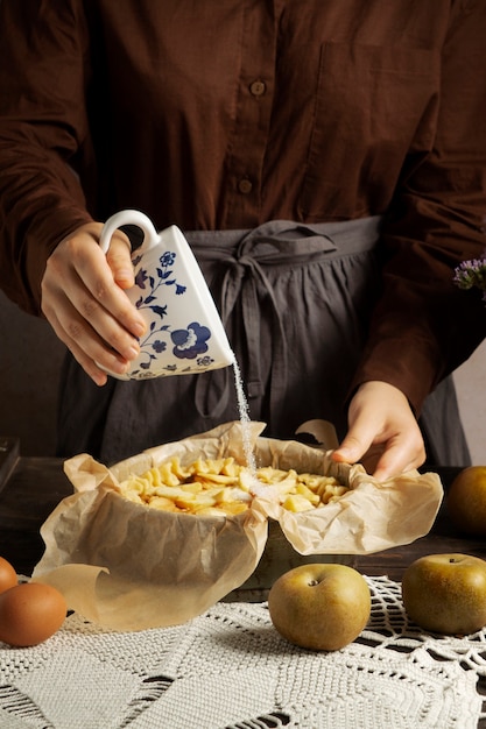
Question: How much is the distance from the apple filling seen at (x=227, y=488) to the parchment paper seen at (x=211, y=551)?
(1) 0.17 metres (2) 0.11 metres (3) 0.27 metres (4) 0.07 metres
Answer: 2

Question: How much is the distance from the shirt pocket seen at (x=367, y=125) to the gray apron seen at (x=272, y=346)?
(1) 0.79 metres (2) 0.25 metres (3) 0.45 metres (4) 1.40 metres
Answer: 2

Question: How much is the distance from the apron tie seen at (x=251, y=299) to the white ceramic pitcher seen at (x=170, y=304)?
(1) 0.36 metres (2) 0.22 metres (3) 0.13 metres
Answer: 1

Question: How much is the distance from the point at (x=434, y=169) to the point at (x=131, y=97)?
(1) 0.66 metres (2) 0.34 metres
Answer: 2

